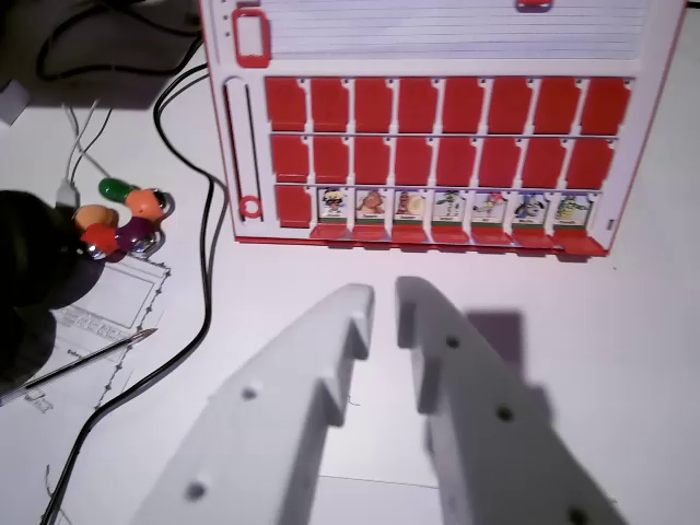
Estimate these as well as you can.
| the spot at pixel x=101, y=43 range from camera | 422 mm |
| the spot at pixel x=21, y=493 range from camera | 278 mm |
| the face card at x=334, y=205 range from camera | 308 mm |
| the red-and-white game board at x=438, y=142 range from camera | 278 mm |
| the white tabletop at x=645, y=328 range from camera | 290 mm |
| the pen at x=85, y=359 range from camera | 309 mm |
